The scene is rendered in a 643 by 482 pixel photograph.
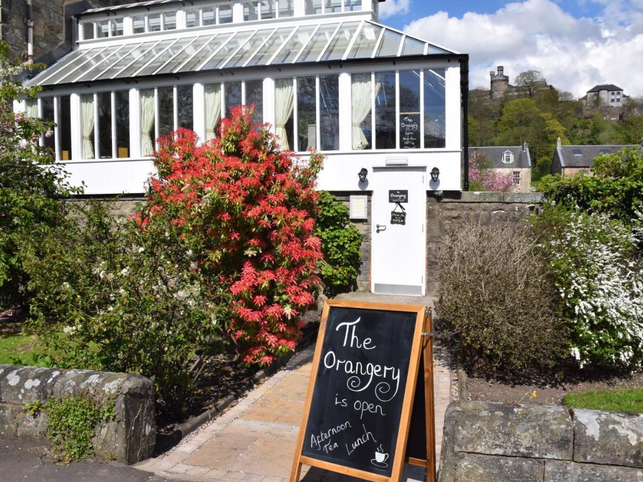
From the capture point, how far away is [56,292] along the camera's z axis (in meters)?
5.45

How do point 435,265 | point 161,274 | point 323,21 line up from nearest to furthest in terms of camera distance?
point 161,274 < point 435,265 < point 323,21

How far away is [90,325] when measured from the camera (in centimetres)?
502

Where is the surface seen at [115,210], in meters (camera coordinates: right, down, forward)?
(-5.13, -0.76, 13.52)

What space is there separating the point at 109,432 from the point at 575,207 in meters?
6.97

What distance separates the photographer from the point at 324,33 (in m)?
13.5

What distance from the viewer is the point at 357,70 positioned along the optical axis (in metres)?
11.8

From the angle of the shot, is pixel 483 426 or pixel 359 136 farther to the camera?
pixel 359 136

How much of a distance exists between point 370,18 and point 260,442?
38.6 ft

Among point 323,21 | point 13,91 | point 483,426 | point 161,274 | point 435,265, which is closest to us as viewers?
point 483,426

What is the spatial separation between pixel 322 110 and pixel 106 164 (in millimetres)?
5651

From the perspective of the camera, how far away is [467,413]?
11.7 feet

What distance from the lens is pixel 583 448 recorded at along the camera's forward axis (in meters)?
3.38

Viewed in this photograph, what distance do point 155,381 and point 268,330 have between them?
1899 mm

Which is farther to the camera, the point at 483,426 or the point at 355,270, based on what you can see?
the point at 355,270

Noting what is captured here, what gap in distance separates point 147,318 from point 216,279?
1515mm

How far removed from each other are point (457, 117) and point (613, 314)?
5.98 meters

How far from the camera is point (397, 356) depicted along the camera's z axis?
13.2ft

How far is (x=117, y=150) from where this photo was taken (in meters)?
13.6

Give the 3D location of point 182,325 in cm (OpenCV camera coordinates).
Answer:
(-139, 85, 545)

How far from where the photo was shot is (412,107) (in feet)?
37.7

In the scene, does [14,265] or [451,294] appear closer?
[451,294]

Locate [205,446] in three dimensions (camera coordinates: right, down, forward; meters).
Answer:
(-1.07, 1.88, 4.97)
